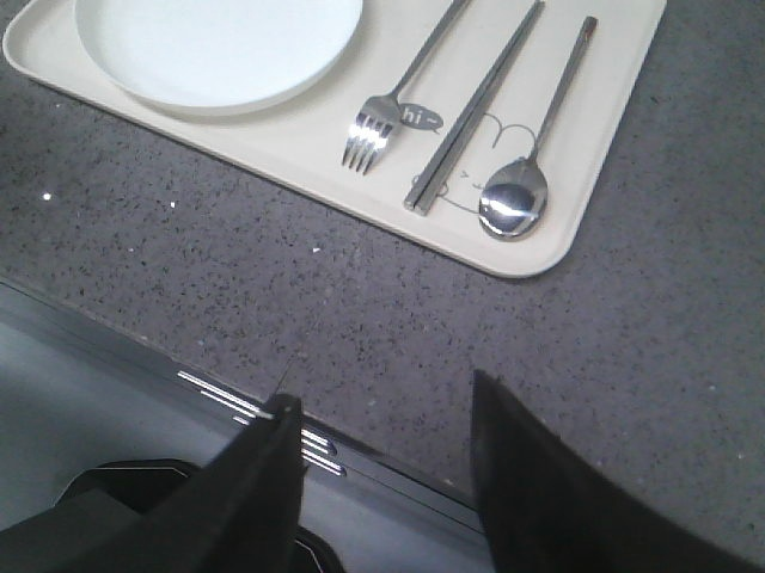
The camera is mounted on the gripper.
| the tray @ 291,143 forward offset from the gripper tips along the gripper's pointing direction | 26.4 cm |
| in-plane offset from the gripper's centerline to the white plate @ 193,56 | left: 12.5 cm, up: 6.7 cm |
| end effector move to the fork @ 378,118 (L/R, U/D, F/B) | left: 0.5 cm, up: 3.4 cm, forward: 26.4 cm |
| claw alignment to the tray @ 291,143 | left: 5.8 cm, up: 1.9 cm |
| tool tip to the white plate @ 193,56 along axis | 30.7 cm |
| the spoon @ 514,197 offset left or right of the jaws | right: 7.2 cm |
